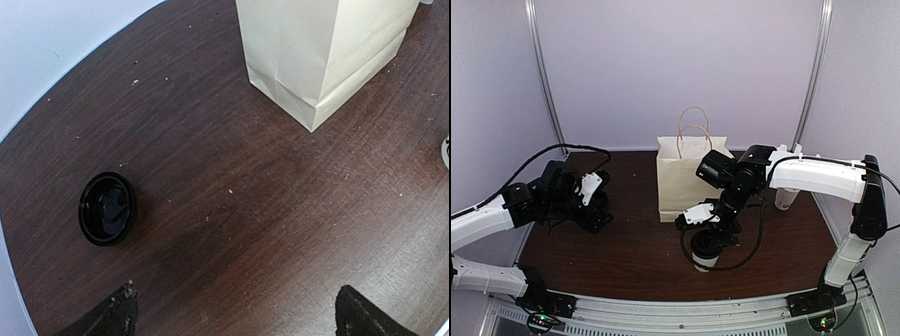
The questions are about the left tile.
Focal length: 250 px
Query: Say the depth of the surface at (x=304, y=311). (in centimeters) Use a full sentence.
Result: Measured from the camera, the surface at (x=304, y=311) is 22 centimeters away.
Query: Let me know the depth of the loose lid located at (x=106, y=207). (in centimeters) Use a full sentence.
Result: Looking through the camera, the loose lid located at (x=106, y=207) is about 30 centimeters away.
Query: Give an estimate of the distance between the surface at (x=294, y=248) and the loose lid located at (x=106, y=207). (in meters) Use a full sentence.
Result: The surface at (x=294, y=248) and the loose lid located at (x=106, y=207) are 0.23 meters apart.
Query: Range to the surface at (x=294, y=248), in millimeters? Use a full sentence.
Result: The surface at (x=294, y=248) sits 244 millimeters from the camera.
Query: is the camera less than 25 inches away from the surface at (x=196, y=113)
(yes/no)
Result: yes
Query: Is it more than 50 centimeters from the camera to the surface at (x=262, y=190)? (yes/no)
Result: no
